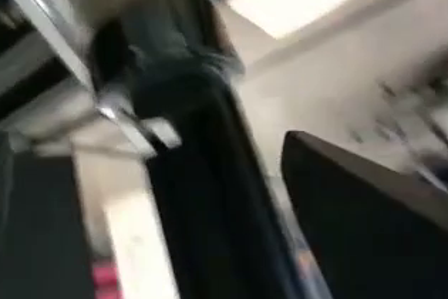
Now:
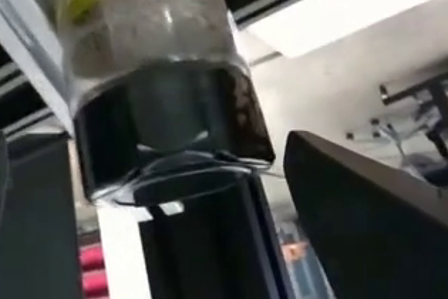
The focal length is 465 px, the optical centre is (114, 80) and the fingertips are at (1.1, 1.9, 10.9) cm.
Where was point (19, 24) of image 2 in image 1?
out of view
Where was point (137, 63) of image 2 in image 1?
out of view
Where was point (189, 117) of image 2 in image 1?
[169, 27]
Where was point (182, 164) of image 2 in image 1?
[166, 59]
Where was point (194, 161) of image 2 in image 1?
[174, 57]
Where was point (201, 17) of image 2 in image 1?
out of view
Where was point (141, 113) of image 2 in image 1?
[130, 29]
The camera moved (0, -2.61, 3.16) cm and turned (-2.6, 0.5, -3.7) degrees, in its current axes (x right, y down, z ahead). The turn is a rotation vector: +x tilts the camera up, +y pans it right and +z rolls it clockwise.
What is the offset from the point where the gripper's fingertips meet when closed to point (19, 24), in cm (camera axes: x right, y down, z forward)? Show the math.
Match in image 1: out of view, so can't triangulate
Depth by eye ≈ 13.8 cm
Right of the camera = (x - centre x) · depth / focal length = (19 - 114) · 13.8 / 465 = -2.8 cm
Down from the camera = (y - centre y) · depth / focal length = (24 - 80) · 13.8 / 465 = -1.7 cm
Offset = (right, down, depth) - fingertips = (-2.8, -1.7, 13.8) - (1.1, 1.9, 10.9) = (-3.9, -3.6, 2.9) cm
Between the fingers? no
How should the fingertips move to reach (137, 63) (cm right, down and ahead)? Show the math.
Match in image 1: out of view, so can't triangulate
Depth by eye ≈ 10.3 cm
Right of the camera = (x - centre x) · depth / focal length = (137 - 114) · 10.3 / 465 = 0.5 cm
Down from the camera = (y - centre y) · depth / focal length = (63 - 80) · 10.3 / 465 = -0.4 cm
Offset = (right, down, depth) - fingertips = (0.5, -0.4, 10.3) - (1.1, 1.9, 10.9) = (-0.6, -2.3, -0.6) cm
Between the fingers? no
